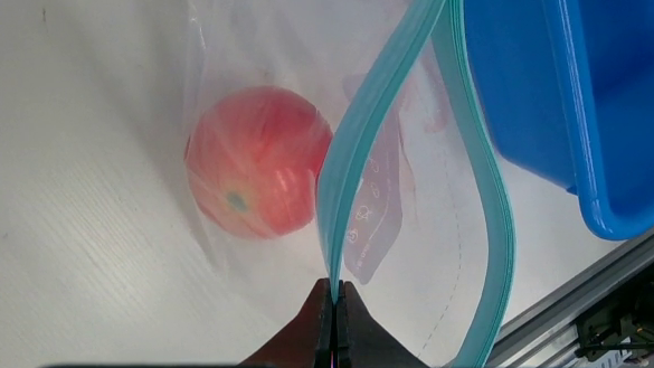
* **fingertips to the teal zipper at (370, 107) along approach axis:** 0.9 inches
* **sideways offset of the teal zipper at (370, 107) from fingertips:** Right by 0.4 inches
